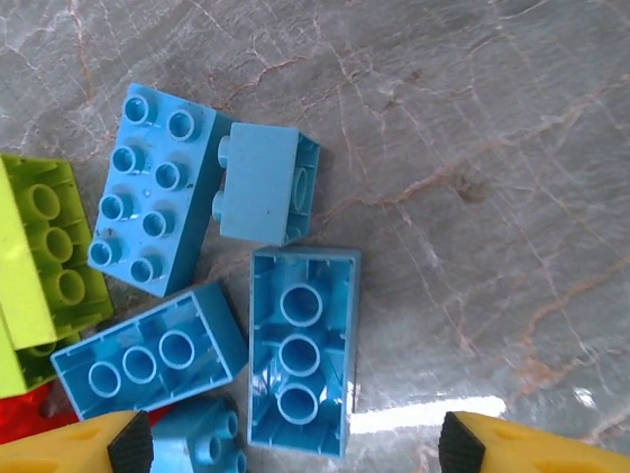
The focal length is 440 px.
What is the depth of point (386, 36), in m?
0.14
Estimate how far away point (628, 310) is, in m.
0.13
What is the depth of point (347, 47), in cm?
13.9
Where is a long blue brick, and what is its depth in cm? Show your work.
Position in the image: (182, 348)
Edge pixels: (71, 400), (236, 323)
Span in pixels = √((236 − 71)² + (400 − 323)²) = 182 px
Real span ≈ 6.7 cm
Depth = focal length × real span / span in pixels = 440 × 6.7 / 182 = 16.2 cm
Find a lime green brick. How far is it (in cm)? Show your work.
Position in the image: (23, 201)
Edge pixels: (8, 155), (67, 335)
Span in pixels = √((67 − 8)² + (335 − 155)²) = 189 px
Real span ≈ 6.3 cm
Depth = focal length × real span / span in pixels = 440 × 6.3 / 189 = 14.7 cm
